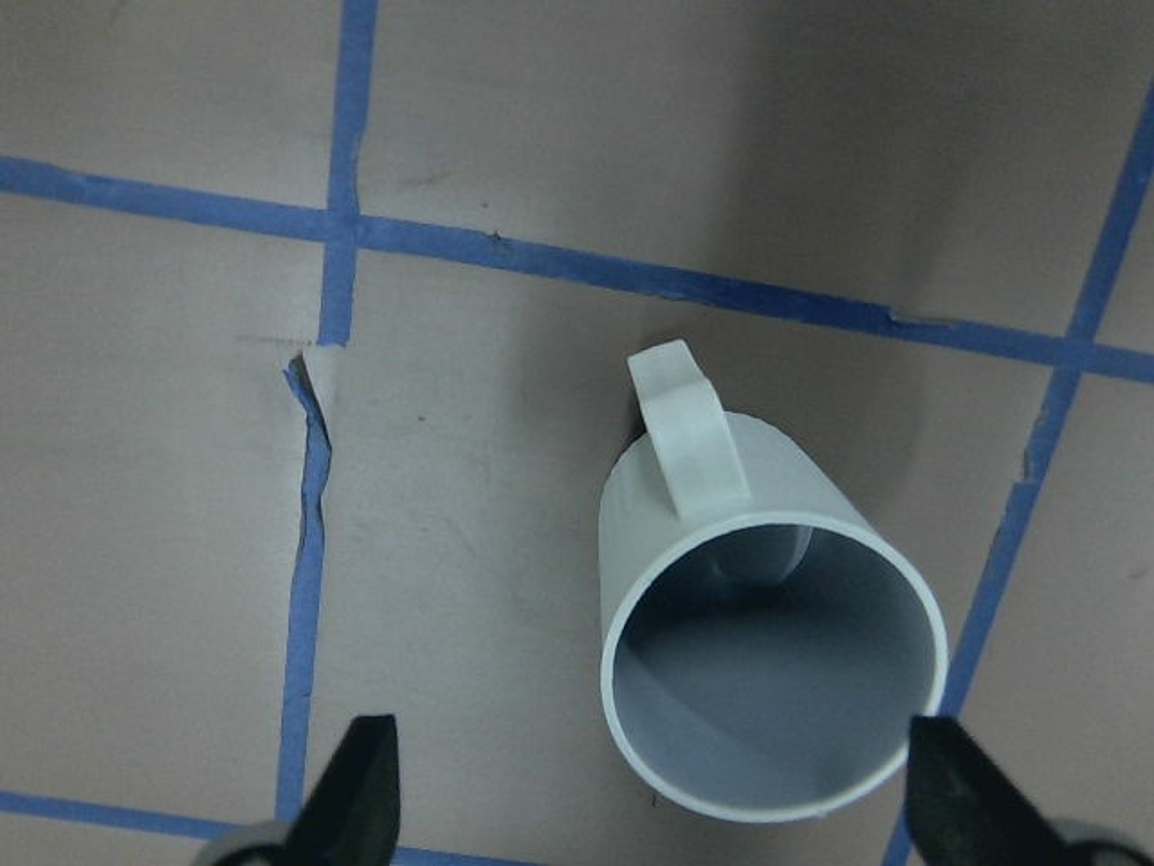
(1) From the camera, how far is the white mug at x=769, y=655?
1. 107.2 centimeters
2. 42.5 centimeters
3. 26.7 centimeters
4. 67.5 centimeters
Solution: 3.
